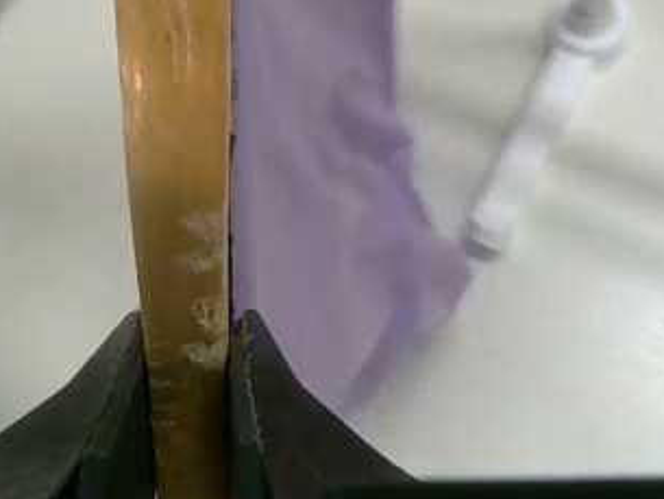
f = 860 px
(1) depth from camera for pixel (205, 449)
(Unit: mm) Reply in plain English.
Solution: Looks like 122 millimeters.
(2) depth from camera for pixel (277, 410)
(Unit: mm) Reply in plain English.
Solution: Looks like 97 millimeters.
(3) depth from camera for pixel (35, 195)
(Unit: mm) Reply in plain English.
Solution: Looks like 750 millimeters.
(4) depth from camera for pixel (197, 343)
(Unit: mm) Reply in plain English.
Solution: Looks like 116 millimeters.
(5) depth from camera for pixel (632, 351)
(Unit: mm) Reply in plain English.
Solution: Looks like 591 millimeters.
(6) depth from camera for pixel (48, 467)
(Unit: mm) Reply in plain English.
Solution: Looks like 79 millimeters.
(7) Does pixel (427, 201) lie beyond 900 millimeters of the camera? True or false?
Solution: false
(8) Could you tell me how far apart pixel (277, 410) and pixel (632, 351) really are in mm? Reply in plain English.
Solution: I get 535 millimeters.
